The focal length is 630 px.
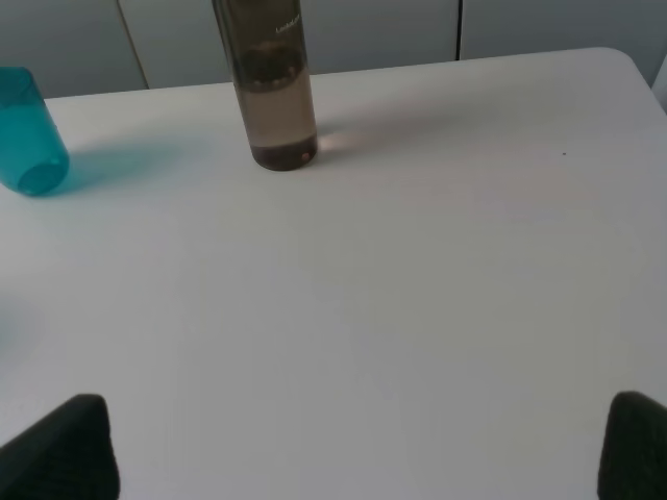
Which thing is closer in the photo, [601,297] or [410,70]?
[601,297]

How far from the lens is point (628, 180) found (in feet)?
1.47

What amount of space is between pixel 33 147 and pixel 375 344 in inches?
12.13

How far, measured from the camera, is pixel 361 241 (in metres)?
0.43

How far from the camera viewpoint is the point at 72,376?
371mm

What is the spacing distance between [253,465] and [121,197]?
255 mm

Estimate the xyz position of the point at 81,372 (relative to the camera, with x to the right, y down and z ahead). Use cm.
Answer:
(-14.8, 7.0, 37.3)

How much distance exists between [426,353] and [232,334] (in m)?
0.12

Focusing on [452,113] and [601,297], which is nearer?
[601,297]

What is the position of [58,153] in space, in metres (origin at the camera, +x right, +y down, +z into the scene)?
(-0.219, -0.078, 0.508)

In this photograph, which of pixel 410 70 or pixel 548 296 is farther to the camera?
pixel 410 70

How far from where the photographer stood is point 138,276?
0.42 m

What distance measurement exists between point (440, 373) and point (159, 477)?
155 millimetres

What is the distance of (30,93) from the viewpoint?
18.51 inches

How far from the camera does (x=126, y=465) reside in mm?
326

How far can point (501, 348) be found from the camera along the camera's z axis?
35.6 cm

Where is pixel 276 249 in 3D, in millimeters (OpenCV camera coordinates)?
(-40, -1, 430)

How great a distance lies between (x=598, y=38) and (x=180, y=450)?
601mm

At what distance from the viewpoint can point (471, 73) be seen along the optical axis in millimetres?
568

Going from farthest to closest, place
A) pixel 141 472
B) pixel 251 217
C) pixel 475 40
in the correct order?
pixel 475 40 → pixel 251 217 → pixel 141 472

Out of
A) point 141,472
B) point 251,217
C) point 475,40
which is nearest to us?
point 141,472

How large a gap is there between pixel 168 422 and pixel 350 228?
6.92 inches

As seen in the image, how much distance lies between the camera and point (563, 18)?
66.7cm
